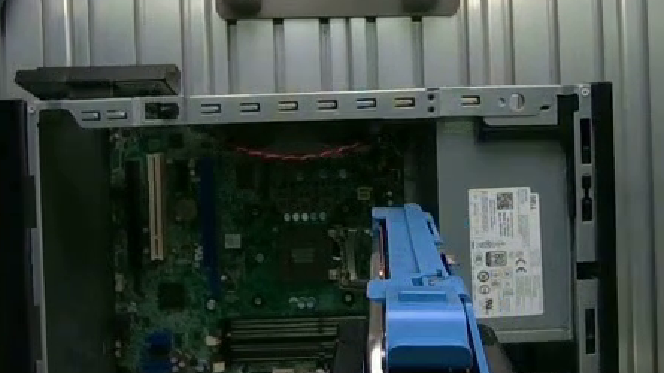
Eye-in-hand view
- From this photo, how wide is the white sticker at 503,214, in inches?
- around 1.7 in
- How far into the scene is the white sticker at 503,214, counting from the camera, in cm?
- around 35.4 cm
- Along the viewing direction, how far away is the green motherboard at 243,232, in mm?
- around 491 mm
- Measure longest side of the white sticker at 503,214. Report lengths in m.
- around 0.077 m
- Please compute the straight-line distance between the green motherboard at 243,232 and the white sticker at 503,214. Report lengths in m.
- around 0.233 m
